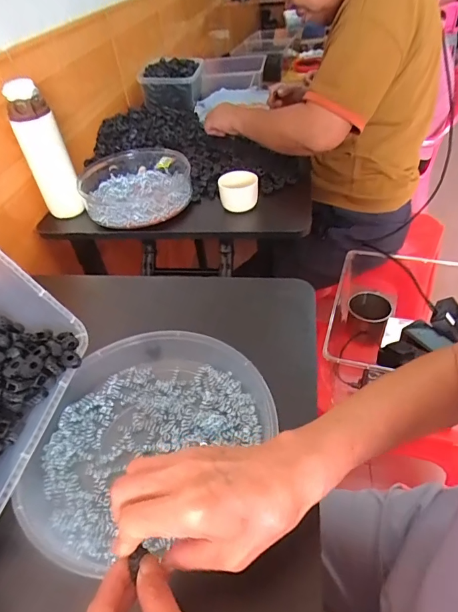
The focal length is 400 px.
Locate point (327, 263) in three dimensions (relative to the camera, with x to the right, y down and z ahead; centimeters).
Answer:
(23.6, -10.3, 96.4)

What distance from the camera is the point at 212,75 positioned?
1.678 metres

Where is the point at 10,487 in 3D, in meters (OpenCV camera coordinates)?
(-0.182, 0.151, 0.333)

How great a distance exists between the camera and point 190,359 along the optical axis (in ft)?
1.514

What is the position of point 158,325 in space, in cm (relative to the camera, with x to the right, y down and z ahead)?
(-9.4, 2.6, 53.6)

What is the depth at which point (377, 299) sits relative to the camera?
2.758ft

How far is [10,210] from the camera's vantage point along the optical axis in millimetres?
727

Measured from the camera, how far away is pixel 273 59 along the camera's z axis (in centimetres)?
194.9

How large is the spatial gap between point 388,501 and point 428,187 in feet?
5.205

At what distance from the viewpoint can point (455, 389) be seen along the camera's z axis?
0.324 metres

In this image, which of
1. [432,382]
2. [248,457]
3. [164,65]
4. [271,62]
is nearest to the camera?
[248,457]

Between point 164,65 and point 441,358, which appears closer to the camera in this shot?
point 441,358

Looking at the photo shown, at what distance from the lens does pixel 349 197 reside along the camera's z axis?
897 mm

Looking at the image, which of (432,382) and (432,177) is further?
(432,177)

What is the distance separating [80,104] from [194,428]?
1011mm

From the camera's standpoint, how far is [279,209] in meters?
0.722

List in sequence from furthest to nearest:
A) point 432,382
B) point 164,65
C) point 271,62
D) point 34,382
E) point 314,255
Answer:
point 271,62 → point 164,65 → point 314,255 → point 34,382 → point 432,382

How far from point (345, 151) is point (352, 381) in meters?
0.474

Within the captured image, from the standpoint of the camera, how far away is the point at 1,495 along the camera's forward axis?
0.328 m

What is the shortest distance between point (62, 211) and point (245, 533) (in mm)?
673

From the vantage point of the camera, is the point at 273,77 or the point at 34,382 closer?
the point at 34,382

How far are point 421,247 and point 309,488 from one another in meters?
1.015

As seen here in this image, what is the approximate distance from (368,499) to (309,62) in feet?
8.381
